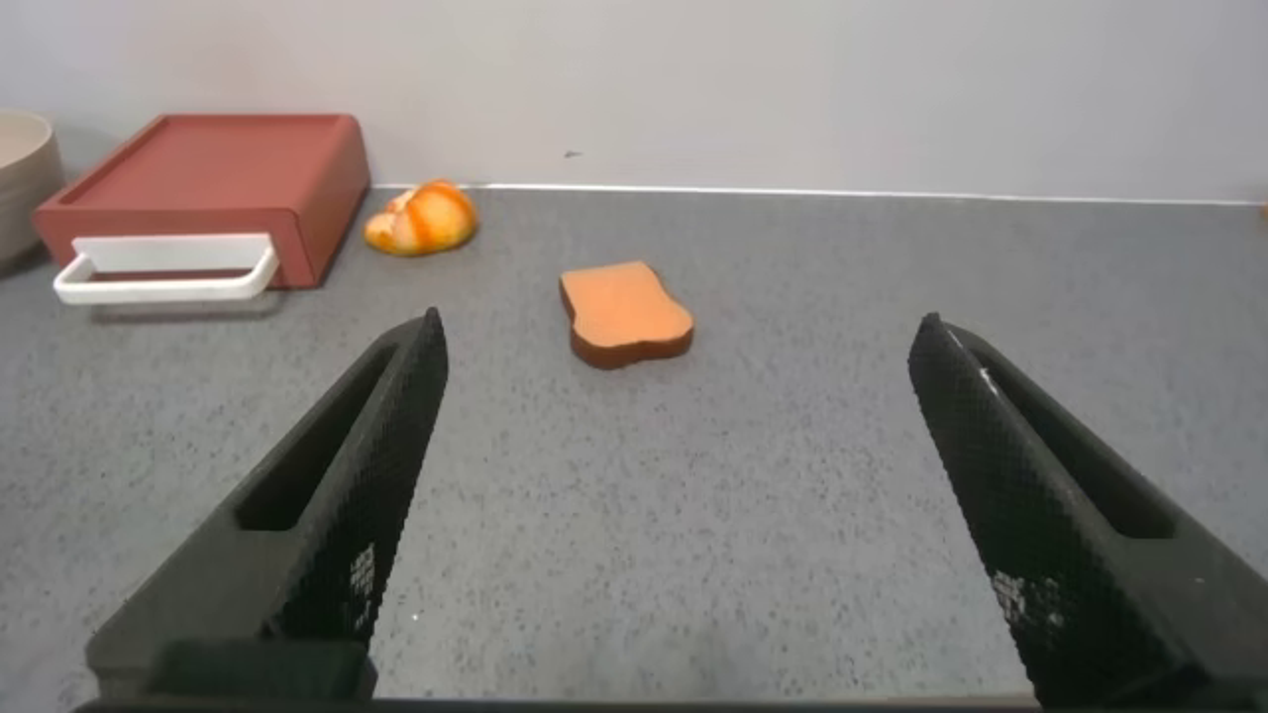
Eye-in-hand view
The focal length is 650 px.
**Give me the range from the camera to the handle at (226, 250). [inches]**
20.4

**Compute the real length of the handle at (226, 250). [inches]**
6.3

